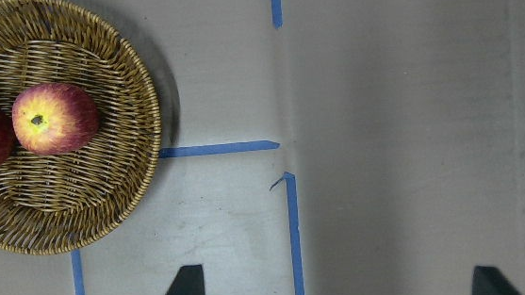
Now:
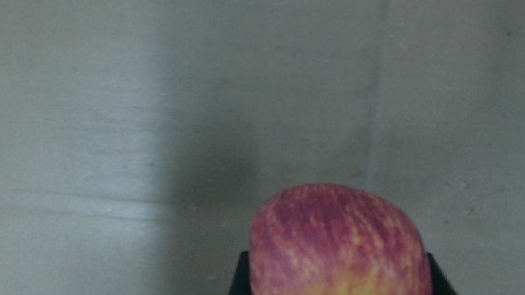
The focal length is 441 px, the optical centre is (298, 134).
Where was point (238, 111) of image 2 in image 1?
[428, 56]
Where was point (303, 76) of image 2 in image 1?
[460, 32]
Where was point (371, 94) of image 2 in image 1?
[496, 35]
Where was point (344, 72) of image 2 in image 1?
[481, 26]
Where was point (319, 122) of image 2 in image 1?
[472, 54]
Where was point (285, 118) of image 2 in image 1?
[453, 55]
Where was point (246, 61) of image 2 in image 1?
[429, 29]
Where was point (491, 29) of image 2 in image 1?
out of view
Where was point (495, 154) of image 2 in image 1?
out of view
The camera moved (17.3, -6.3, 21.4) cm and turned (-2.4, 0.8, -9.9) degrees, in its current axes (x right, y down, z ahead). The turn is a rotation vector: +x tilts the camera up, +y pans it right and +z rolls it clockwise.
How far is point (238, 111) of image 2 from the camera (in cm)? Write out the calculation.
In image 1: (428, 56)
Lens distortion: small
Without the rotation = (428, 56) rotated by (2.4, -0.8, 9.9) degrees = (435, 60)
Disparity in x = 435 - 238 = 197 px
Pixels from centre = 435 - 298 = 137 px
Depth = (focal length × move right - pixels from centre × move ahead) / disparity = (441 × 17.3 - 137 × 21.4) / 197 = (7629.3 - 2931.8) / 197 = 4697.5 / 197 = 23.8 cm
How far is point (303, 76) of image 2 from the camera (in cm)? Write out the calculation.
In image 1: (460, 32)
Lens distortion: small
Without the rotation = (460, 32) rotated by (2.4, -0.8, 9.9) degrees = (471, 42)
Disparity in x = 471 - 303 = 168 px
Pixels from centre = 471 - 298 = 173 px
Depth = (focal length × move right - pixels from centre × move ahead) / disparity = (441 × 17.3 - 173 × 21.4) / 168 = (7629.3 - 3702.2) / 168 = 3927.1 / 168 = 23.4 cm
